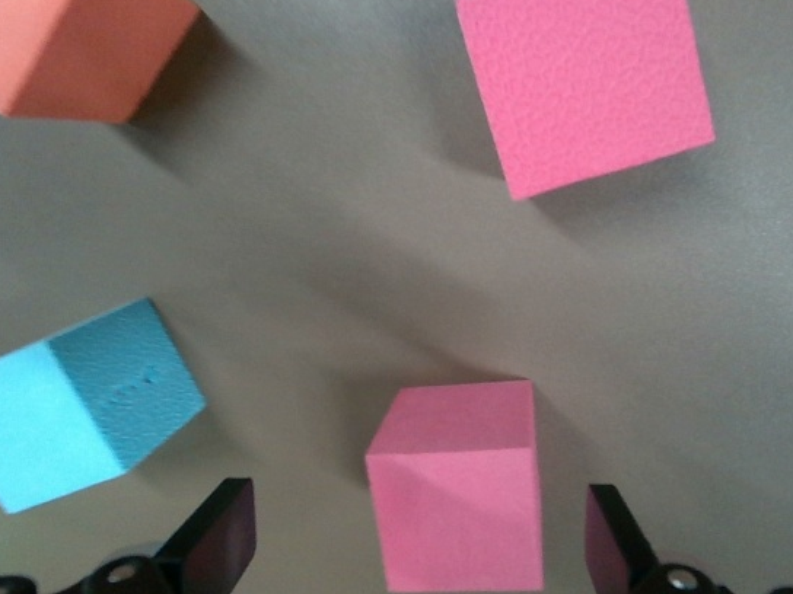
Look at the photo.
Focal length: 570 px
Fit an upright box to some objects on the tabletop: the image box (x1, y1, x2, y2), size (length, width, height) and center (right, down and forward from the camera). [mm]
1. pink cube: [366, 380, 544, 593], [60, 59, 60], [28, 72, 228] mm

